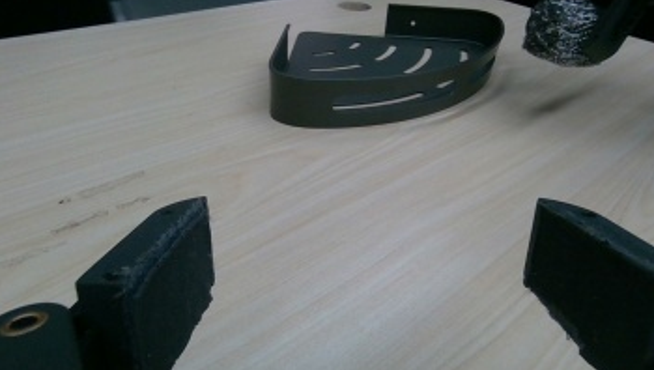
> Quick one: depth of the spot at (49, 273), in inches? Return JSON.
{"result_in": 8.0}
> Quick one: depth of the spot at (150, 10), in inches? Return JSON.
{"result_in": 52.5}
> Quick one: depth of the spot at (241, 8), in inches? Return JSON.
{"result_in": 21.6}
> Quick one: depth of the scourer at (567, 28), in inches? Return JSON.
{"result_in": 11.3}
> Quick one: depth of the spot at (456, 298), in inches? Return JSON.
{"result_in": 7.9}
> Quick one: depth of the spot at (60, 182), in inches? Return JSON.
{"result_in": 10.2}
